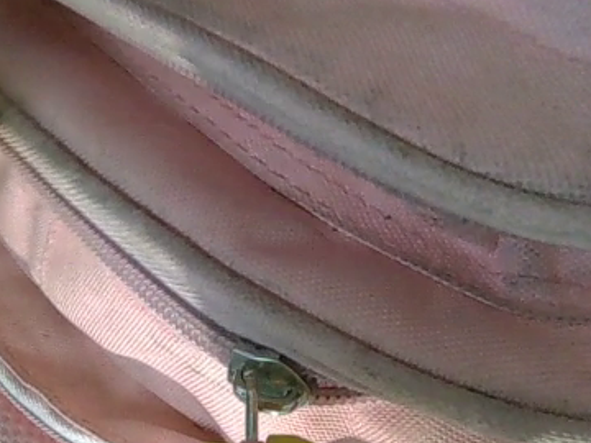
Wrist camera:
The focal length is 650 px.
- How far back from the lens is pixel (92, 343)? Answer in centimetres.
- It's 14.3 centimetres away.
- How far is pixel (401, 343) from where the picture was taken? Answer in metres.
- That's 0.113 metres.
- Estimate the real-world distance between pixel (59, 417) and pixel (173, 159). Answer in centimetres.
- Somewhere around 6.4 centimetres.
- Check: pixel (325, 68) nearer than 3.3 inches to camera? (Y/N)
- N.
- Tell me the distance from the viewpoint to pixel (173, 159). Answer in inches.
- Estimated at 5.0 inches.
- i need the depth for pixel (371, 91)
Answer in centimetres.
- I'd say 11.6 centimetres.
